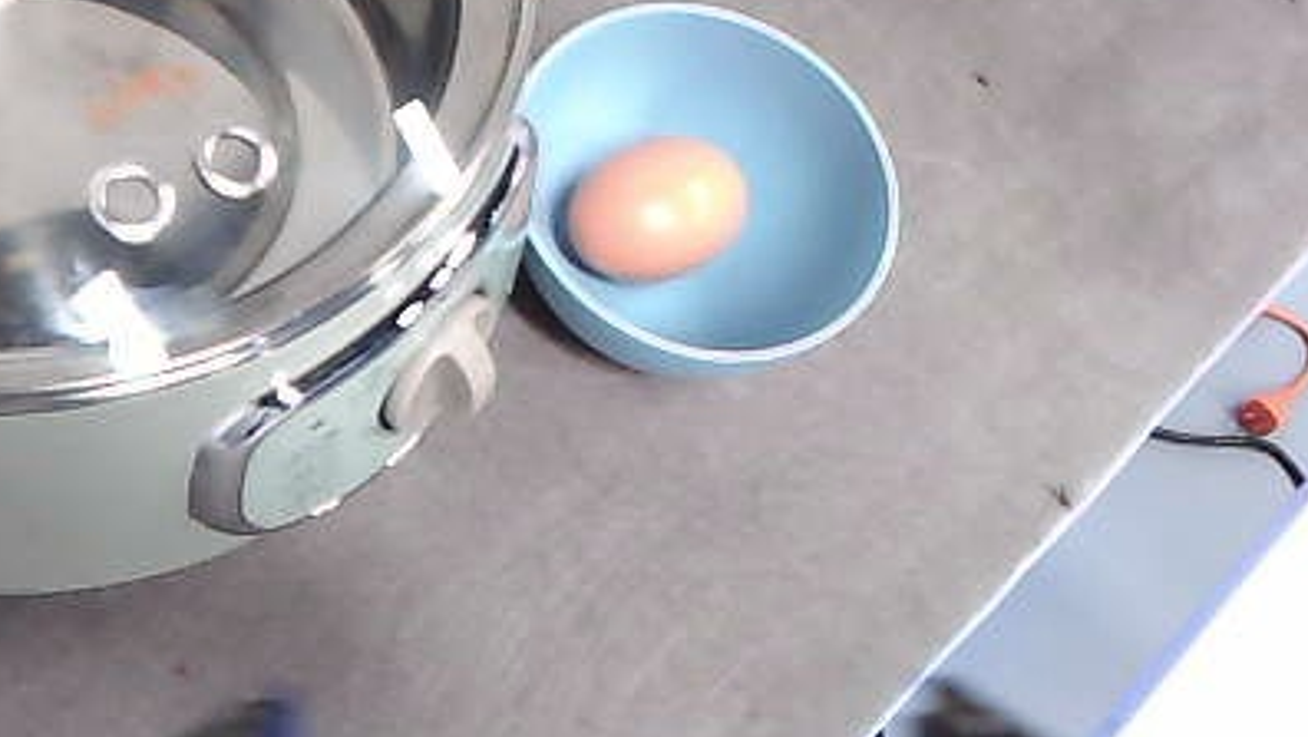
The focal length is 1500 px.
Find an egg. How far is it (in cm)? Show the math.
Position in the image: (665, 203)
Edge pixels: (569, 231), (745, 187)
Apparent span = √((745 - 569)² + (231 - 187)²) = 181 px
Actual span ≈ 5.6 cm
Distance = focal length × actual span / apparent span = 1500 × 5.6 / 181 = 46.4 cm
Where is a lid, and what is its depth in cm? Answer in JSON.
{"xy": [34, 28], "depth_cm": 42.7}
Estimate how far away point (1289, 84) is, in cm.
58.0
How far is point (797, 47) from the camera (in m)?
0.46
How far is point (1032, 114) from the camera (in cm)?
54.8
